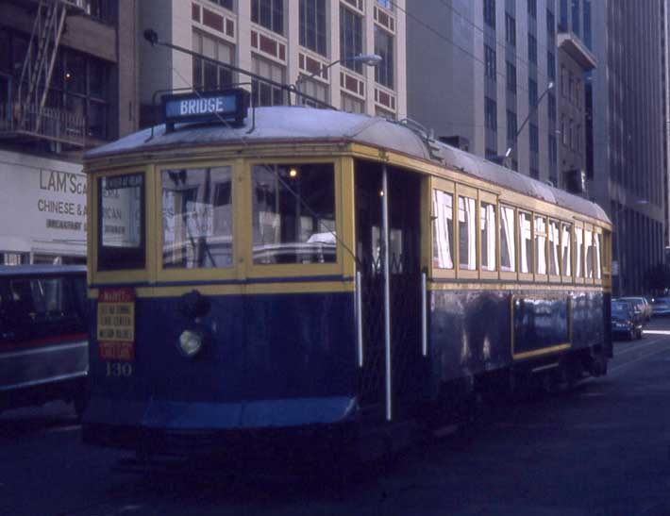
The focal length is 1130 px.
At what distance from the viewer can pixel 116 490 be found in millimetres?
10078

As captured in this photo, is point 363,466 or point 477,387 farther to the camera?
point 477,387

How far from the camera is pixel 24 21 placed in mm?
26281

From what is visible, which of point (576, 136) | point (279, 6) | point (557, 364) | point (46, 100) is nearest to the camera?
point (557, 364)

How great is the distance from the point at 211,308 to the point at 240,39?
2433 centimetres

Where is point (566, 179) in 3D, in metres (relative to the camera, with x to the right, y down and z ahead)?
(4.65, -1.57, 22.72)

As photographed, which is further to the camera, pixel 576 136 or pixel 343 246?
pixel 576 136

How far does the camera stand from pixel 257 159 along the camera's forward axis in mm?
9375

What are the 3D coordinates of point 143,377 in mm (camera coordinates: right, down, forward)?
(-1609, 1009, 9523)

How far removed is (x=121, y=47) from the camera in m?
29.4

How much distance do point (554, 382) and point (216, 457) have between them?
356 inches

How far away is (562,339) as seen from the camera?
1655 centimetres

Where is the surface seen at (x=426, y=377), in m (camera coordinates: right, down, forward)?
(0.86, 1.13, 10.66)

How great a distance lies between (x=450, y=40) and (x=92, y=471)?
45.8 m

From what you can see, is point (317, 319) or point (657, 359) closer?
point (317, 319)

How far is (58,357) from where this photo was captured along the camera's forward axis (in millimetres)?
14945

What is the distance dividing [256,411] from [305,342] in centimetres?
70

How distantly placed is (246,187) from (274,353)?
4.55 feet

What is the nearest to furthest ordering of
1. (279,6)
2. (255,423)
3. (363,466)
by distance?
(255,423) < (363,466) < (279,6)

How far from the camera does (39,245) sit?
27.5 metres

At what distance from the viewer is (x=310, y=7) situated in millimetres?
37375

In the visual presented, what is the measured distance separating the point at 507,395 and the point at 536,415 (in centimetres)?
74

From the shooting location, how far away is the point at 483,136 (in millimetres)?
54719
